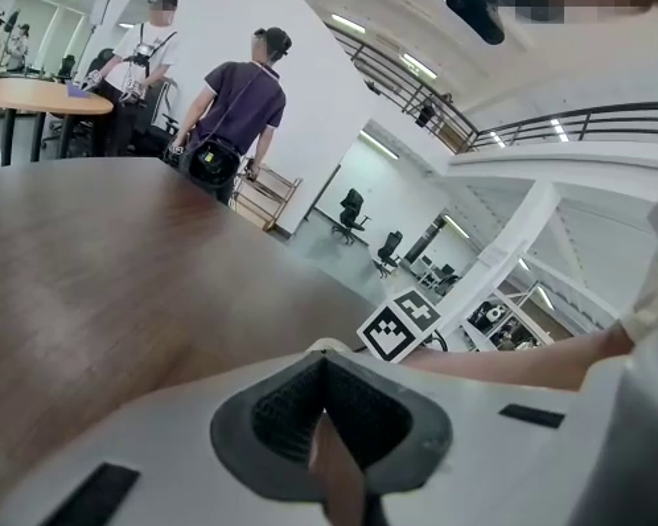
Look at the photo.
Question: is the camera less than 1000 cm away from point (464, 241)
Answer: yep

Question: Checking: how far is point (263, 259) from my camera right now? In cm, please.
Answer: around 52.7 cm

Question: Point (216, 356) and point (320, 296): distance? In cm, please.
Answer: around 34.4 cm

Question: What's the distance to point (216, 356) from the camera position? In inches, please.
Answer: around 10.0 in

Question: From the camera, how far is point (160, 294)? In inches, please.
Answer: around 10.1 in

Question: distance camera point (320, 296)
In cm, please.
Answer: around 56.5 cm

